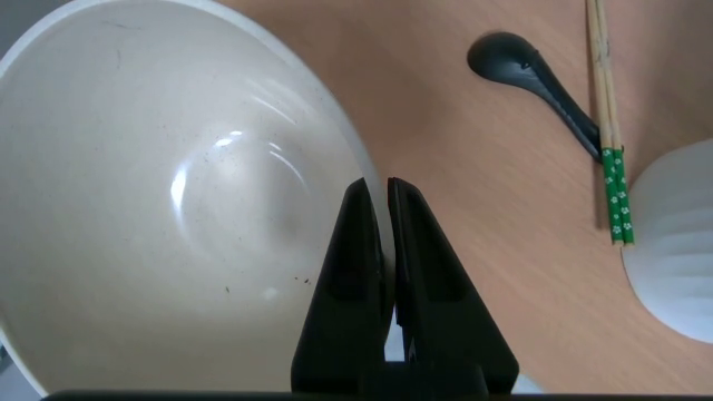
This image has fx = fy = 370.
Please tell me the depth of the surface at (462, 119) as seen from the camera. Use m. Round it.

0.28 metres

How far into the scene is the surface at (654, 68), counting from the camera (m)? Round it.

0.30 metres

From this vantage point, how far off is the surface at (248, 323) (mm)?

162 millimetres

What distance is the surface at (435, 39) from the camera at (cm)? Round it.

29 centimetres

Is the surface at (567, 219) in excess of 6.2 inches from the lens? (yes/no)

yes

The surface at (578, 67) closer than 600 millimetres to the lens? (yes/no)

yes

